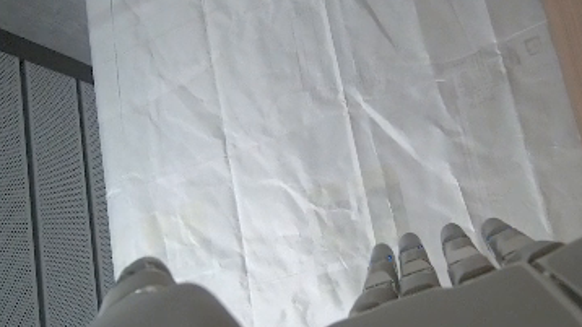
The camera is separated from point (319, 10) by 66.0 centimeters.
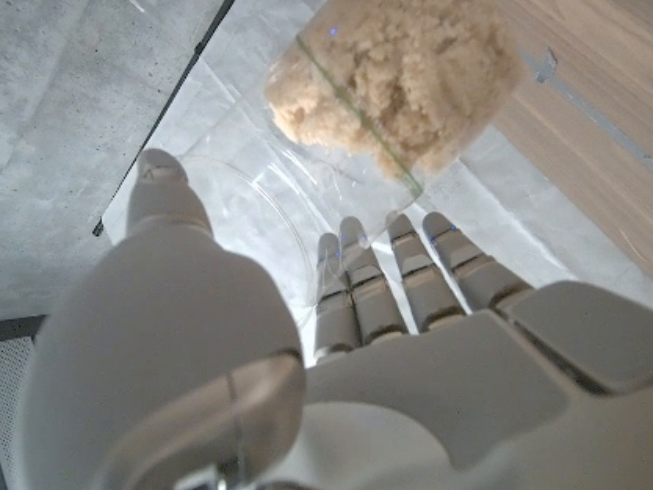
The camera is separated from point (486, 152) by 57.8 centimeters.
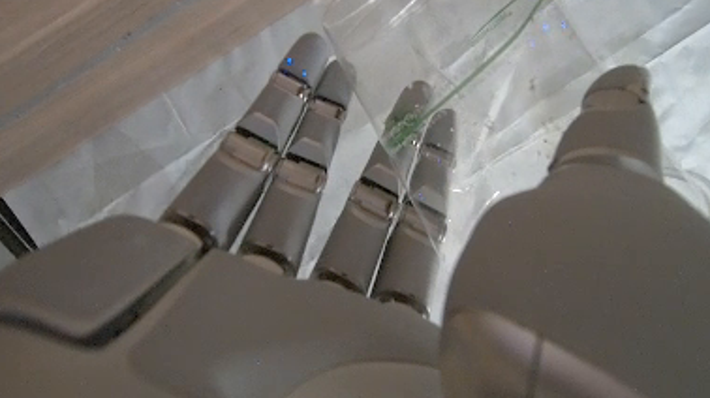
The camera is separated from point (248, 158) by 11.7 centimeters.
